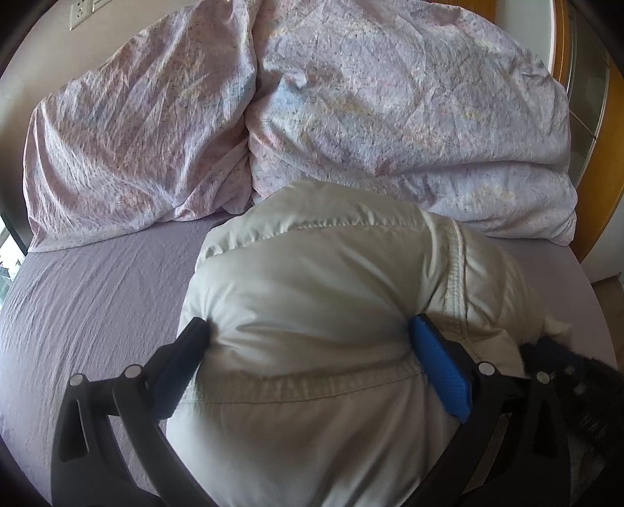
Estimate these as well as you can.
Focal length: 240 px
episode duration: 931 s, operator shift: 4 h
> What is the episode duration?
931 s
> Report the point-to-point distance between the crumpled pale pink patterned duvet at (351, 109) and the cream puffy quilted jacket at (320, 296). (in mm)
204mm
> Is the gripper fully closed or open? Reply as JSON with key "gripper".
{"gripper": "open"}
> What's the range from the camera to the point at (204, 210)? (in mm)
259mm
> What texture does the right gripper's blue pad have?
A fine grid-like texture
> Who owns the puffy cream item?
Can't tell from the photo.
